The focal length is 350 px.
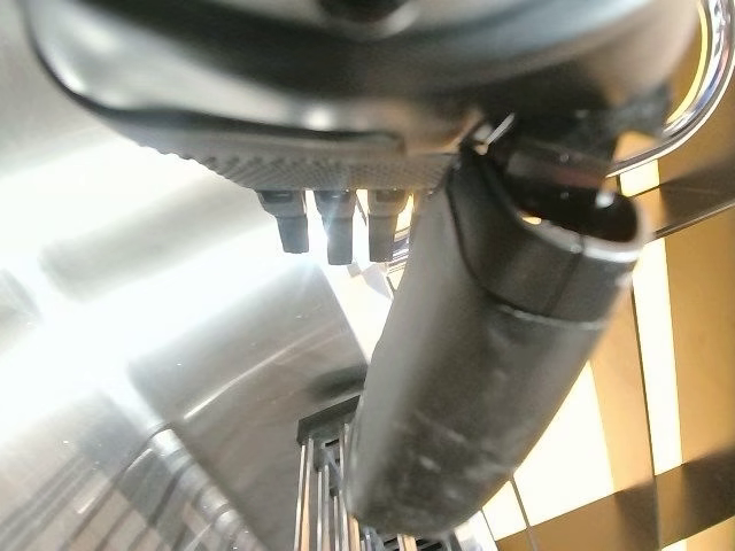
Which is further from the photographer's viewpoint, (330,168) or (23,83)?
(23,83)

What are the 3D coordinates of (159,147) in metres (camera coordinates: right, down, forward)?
(-0.039, -0.025, 0.061)

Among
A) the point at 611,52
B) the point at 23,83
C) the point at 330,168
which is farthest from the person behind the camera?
the point at 23,83

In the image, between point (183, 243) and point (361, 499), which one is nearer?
point (361, 499)

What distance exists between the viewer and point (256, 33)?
0.042 metres

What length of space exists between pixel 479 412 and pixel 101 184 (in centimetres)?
29.9

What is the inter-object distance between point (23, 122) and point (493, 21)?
1.059 feet

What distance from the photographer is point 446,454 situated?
0.064m

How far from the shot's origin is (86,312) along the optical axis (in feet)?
0.950

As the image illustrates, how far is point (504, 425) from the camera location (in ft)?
0.192

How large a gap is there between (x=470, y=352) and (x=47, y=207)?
321 mm

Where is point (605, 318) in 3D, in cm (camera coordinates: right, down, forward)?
(3.3, 0.4, 5.1)

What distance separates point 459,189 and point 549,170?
1.3cm

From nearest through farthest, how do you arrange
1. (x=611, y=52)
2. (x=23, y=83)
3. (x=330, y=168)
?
(x=611, y=52)
(x=330, y=168)
(x=23, y=83)

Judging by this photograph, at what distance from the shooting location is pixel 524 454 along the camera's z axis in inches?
2.54

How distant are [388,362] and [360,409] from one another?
0.022 meters

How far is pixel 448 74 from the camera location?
4.6 centimetres

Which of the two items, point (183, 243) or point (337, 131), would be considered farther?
point (183, 243)

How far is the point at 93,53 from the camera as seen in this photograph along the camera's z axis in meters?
0.045

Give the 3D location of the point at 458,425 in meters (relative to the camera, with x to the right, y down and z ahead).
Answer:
(0.013, 0.024, 0.060)

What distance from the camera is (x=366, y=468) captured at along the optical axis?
7.6cm

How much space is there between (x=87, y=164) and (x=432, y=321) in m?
0.294

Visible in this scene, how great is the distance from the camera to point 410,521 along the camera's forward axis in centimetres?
7.5
